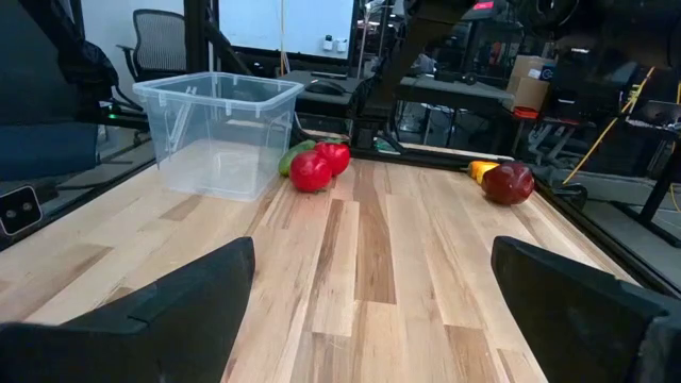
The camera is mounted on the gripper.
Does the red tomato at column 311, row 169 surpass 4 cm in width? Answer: Yes.
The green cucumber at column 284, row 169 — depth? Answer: Approx. 59.6 cm.
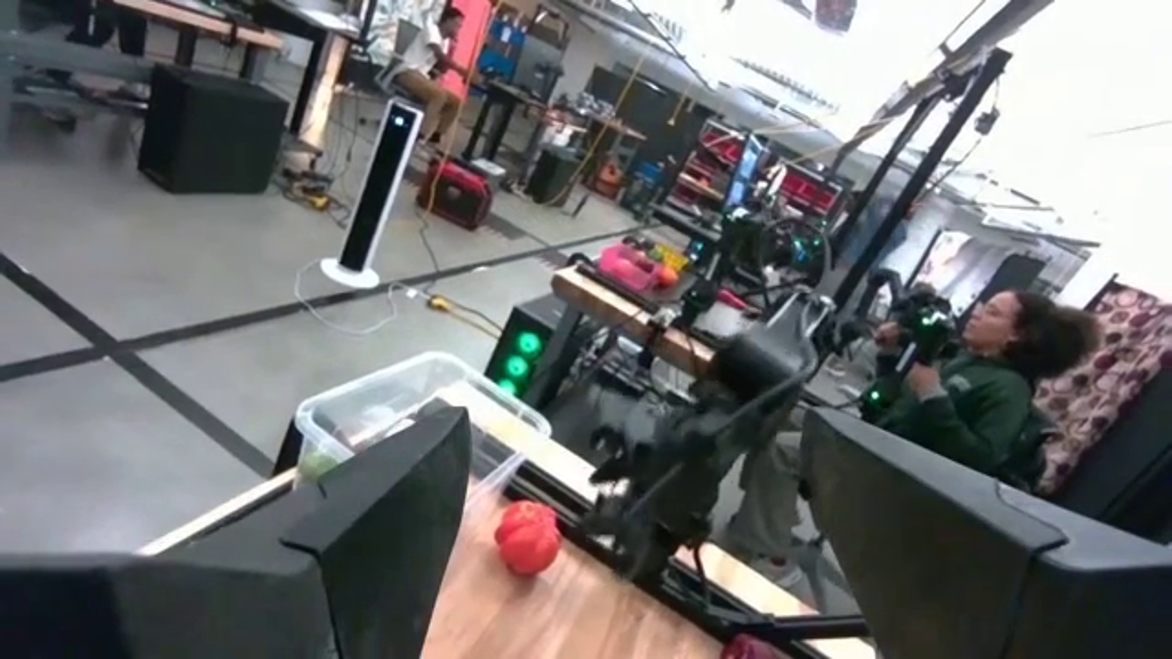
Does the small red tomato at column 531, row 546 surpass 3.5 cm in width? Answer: Yes.
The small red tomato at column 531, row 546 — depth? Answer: Approx. 68.2 cm.
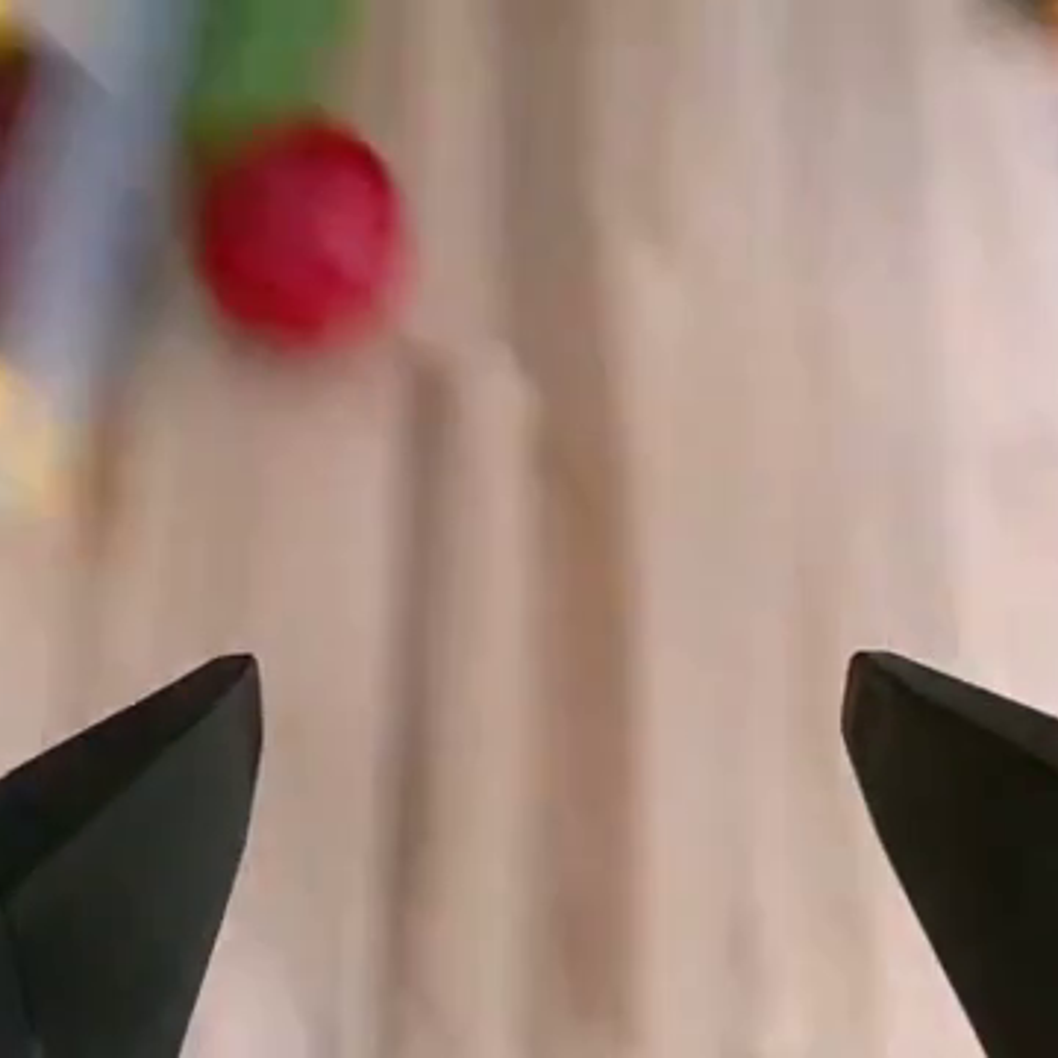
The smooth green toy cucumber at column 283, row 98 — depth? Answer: Approx. 30.6 cm.
